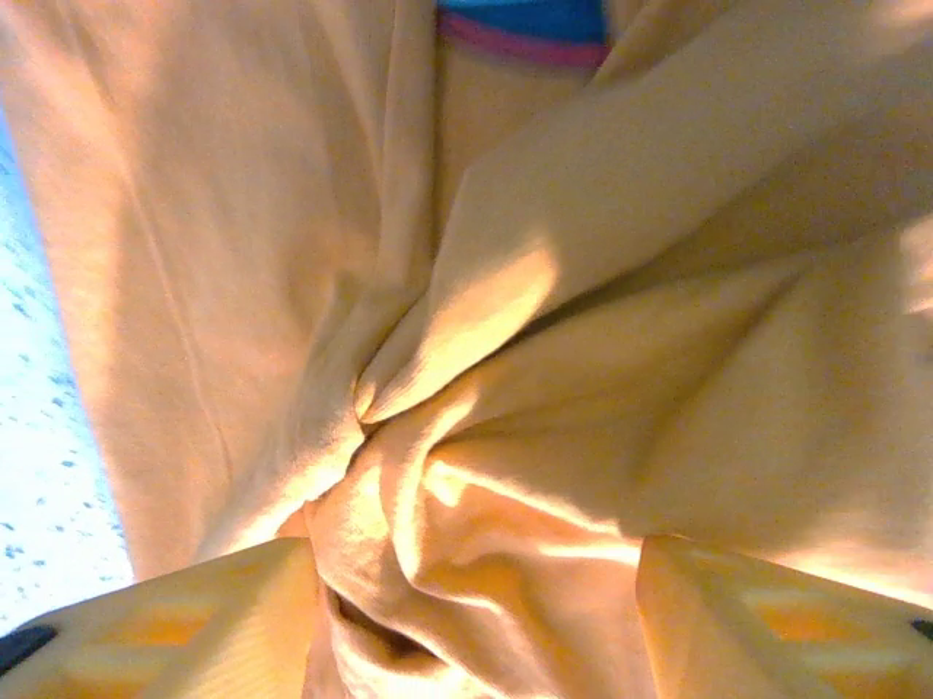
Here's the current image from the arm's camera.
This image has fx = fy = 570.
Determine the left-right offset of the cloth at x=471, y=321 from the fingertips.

Left by 0.001 m.

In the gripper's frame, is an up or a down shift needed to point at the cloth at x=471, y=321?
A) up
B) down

A) up

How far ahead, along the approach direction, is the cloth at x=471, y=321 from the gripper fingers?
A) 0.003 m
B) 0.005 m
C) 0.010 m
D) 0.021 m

D) 0.021 m

